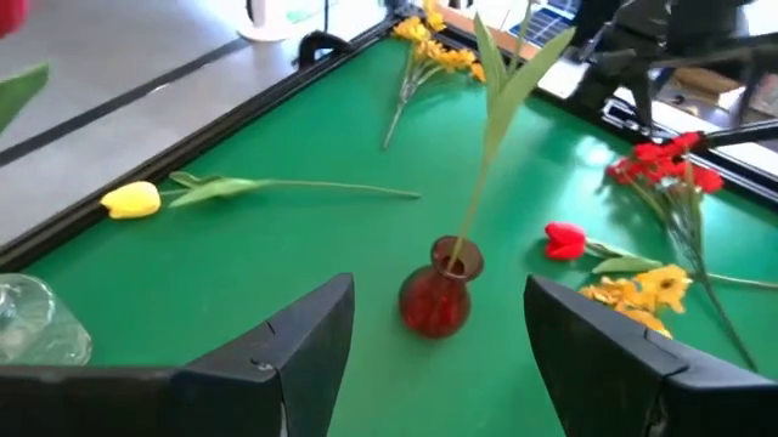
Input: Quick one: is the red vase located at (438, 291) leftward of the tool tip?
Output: No
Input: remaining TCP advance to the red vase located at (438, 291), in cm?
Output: 21.0
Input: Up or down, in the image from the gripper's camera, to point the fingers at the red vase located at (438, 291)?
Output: down
